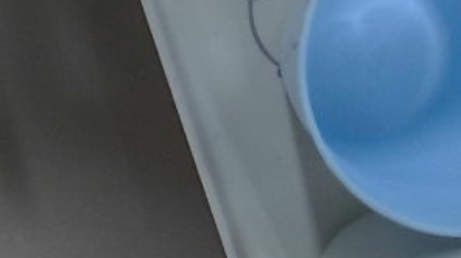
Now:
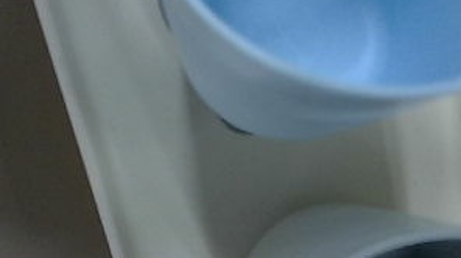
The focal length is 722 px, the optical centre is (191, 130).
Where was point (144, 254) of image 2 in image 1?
[249, 243]
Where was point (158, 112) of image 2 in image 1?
[255, 121]
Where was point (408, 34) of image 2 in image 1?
out of view
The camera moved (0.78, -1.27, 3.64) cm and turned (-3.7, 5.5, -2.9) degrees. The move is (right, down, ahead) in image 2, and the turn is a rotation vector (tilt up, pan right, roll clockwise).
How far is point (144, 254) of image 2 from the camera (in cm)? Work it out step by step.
Match in image 1: (249, 243)
Lens distortion: small
Without the rotation = (249, 243) rotated by (3.7, -5.5, 2.9) degrees = (175, 196)
Shift in y = 196 - 254 = -58 px
Pixels from centre = 196 - 130 = 66 px
Depth = (focal length * move down - pixels from centre * move ahead) / shift = (722 * (-1.27) - 66 * 3.64) / (-58) = (-916.94 - 240.24) / (-58) = -1157.18 / (-58) = 20.0 cm
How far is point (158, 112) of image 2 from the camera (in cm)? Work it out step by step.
Match in image 1: (255, 121)
Lens distortion: small
Without the rotation = (255, 121) rotated by (3.7, -5.5, 2.9) degrees = (187, 76)
Shift in y = 76 - 112 = -36 px
Pixels from centre = 76 - 130 = -54 px
Depth = (focal length * move down - pixels from centre * move ahead) / shift = (722 * (-1.27) - (-54) * 3.64) / (-36) = (-916.94 - (-196.56)) / (-36) = -720.38 / (-36) = 20.0 cm
